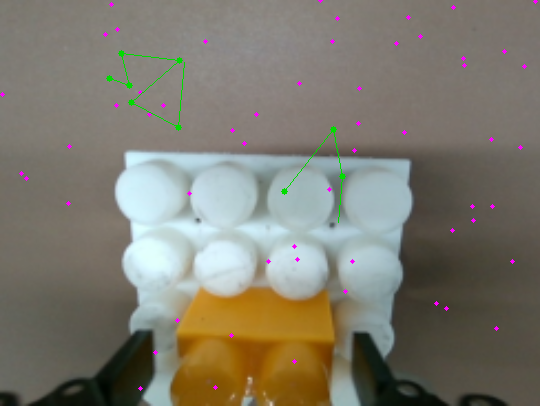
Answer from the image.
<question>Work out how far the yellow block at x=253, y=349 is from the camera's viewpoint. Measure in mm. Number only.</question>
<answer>136</answer>
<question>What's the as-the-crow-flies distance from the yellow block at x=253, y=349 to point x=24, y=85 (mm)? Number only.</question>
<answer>155</answer>
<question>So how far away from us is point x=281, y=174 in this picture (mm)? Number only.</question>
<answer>146</answer>
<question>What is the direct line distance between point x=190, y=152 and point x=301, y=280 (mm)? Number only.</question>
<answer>77</answer>
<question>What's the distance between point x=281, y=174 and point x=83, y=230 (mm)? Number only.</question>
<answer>107</answer>
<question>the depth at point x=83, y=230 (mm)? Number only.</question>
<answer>176</answer>
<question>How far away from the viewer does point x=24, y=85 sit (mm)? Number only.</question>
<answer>160</answer>
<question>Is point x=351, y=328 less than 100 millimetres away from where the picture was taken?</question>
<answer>no</answer>
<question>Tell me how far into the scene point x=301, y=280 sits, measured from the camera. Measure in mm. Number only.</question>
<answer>152</answer>
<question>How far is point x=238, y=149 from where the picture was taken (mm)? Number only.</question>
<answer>162</answer>
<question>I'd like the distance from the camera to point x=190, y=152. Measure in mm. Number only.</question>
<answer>163</answer>
